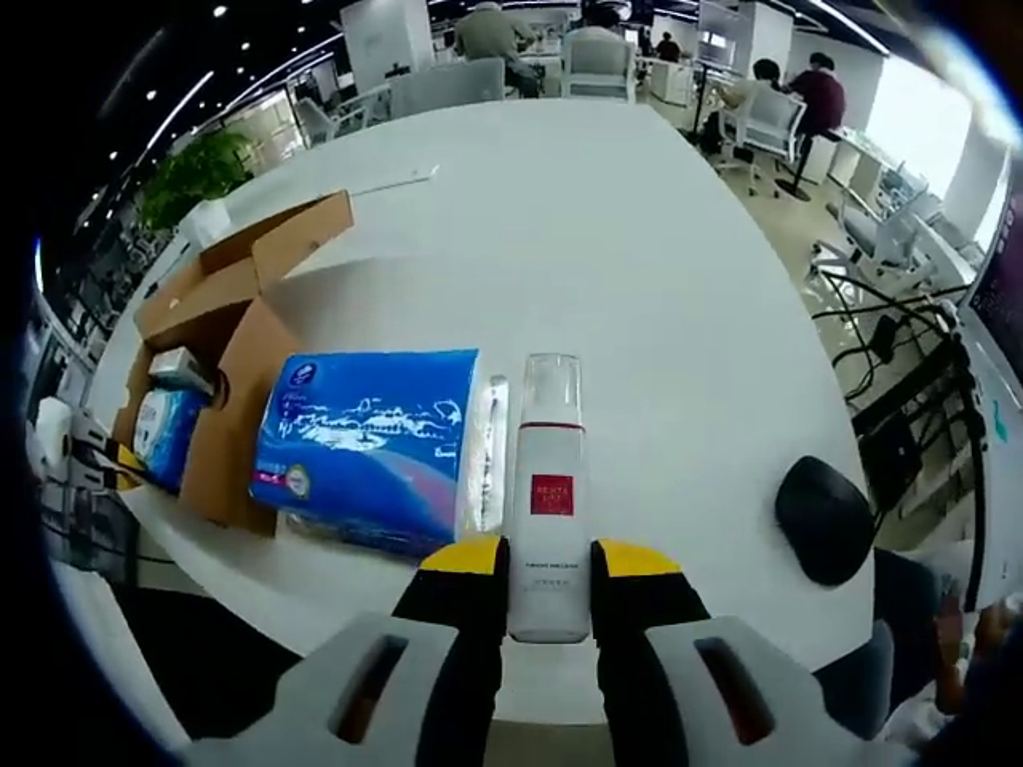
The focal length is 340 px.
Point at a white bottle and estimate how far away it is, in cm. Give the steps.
Pixel: (550, 496)
Opposite edges: (513, 499), (587, 499)
Size in pixels = 587 - 513 = 74 px
Real size: about 2.4 cm
Depth = focal length * real size / size in pixels = 340 * 2.4 / 74 = 11.0 cm
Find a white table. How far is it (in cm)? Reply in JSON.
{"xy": [608, 256], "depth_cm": 29.3}
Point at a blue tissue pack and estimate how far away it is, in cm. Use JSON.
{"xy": [371, 445], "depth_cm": 14.2}
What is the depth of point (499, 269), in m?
0.291
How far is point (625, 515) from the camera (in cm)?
18.2
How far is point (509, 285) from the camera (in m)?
0.279
